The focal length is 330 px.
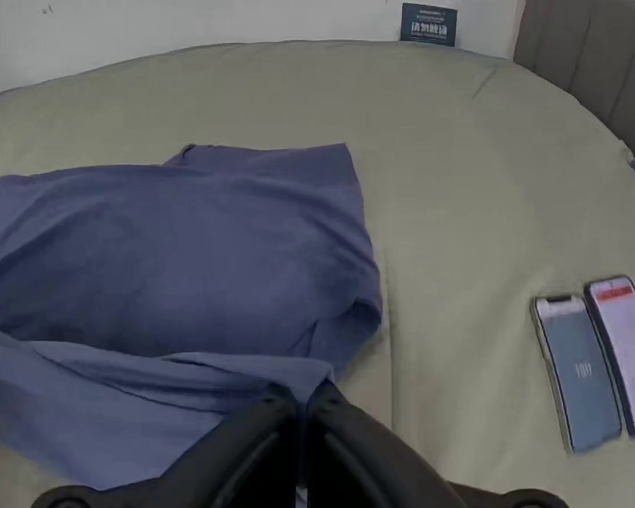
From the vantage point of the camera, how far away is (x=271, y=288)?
22.9 centimetres

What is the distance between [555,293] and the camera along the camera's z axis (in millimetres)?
262

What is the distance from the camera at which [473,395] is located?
21.5 centimetres

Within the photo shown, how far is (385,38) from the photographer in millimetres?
843

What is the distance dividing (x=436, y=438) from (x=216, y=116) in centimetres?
50.4

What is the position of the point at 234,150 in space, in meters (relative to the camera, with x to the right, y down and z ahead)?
(-0.096, -0.120, 0.358)

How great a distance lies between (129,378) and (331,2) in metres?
1.01

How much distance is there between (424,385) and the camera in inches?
8.72

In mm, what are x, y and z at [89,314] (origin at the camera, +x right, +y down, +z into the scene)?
(-172, 48, 207)

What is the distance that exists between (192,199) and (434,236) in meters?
0.23

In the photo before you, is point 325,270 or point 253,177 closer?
point 325,270

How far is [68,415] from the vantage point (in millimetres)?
154

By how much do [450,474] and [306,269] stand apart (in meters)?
0.18

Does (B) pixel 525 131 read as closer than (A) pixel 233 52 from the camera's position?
Yes

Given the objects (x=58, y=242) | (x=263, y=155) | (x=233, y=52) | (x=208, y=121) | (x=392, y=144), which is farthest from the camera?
(x=233, y=52)

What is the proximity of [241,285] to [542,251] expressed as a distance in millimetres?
297

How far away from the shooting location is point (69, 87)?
27.17 inches

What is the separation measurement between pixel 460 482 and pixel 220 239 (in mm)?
253

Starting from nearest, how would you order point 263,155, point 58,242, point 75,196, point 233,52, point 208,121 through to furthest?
point 58,242, point 75,196, point 263,155, point 208,121, point 233,52

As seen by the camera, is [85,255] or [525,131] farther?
[525,131]

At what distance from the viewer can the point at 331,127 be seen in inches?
17.31

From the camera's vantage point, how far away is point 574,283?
0.27 meters

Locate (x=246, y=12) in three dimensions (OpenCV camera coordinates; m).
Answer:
(-0.204, -0.710, 0.779)
